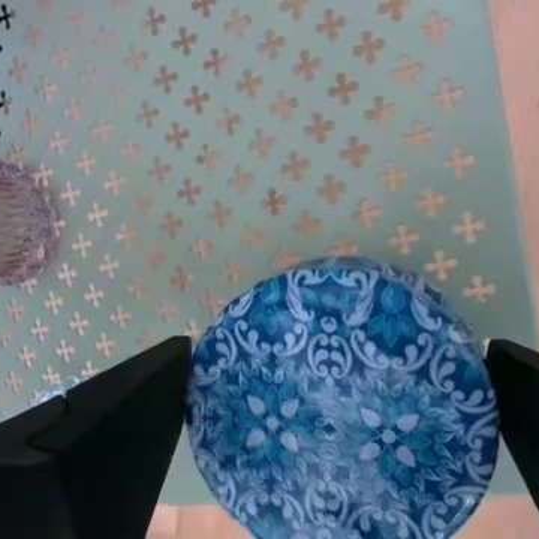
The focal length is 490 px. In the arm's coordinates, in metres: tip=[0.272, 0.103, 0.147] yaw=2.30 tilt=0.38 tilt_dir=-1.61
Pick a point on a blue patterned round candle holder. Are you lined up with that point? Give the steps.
Blue patterned round candle holder: at (342, 397)
Where the gripper would land: (336, 358)
Error right in the picture ~ 0.003 m
Error up in the picture ~ -0.005 m
Picture right, in the arm's axes = (cos(yaw), sin(yaw)) = (cos(2.30), sin(2.30)) = (-0.666, 0.746)
Picture up, in the arm's axes = (-sin(yaw), cos(yaw)) = (-0.746, -0.666)
Move = error right * picture right + error up * picture up = 0.003 * (-0.666, 0.746) + (-0.005) * (-0.746, -0.666) = (0.002, 0.006) m
New position = tip + move = (0.272, 0.103) + (0.002, 0.006) = (0.274, 0.109) m
Length of the move = sqrt(0.002**2 + 0.006**2) = 0.006 m
Lined up (within 0.02 m)? 0.006 < 0.02, so yes
